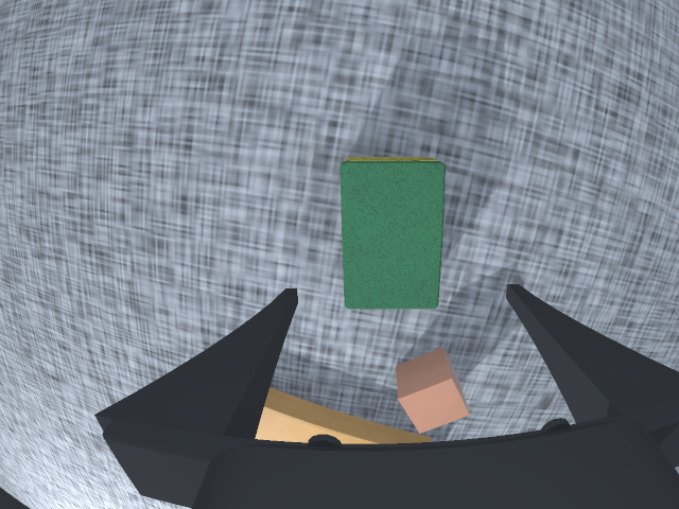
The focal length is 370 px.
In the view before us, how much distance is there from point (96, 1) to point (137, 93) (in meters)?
0.101

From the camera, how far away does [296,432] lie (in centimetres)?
31.0

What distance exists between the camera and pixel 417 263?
0.208 meters

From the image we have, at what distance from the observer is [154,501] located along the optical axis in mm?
400

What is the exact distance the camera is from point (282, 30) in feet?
0.682

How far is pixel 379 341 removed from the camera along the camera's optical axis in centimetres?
27.3

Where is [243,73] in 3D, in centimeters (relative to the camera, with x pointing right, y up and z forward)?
(-6.5, 11.8, 22.0)

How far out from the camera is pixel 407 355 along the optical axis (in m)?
0.275

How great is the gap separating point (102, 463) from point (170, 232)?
0.390 meters

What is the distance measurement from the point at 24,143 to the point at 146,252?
176 millimetres

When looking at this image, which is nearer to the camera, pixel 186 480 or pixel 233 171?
pixel 186 480

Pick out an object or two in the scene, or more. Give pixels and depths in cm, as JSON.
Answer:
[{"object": "sponge", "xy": [392, 231], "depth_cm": 20.3}, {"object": "cube", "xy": [431, 390], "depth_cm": 23.6}]

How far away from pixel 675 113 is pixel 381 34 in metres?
0.236

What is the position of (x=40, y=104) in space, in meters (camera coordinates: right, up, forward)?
(-0.269, 0.131, 0.237)

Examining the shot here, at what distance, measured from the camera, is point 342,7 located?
7.86 inches

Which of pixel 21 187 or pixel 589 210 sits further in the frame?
pixel 21 187

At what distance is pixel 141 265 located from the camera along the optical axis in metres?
0.273

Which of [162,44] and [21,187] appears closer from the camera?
[162,44]
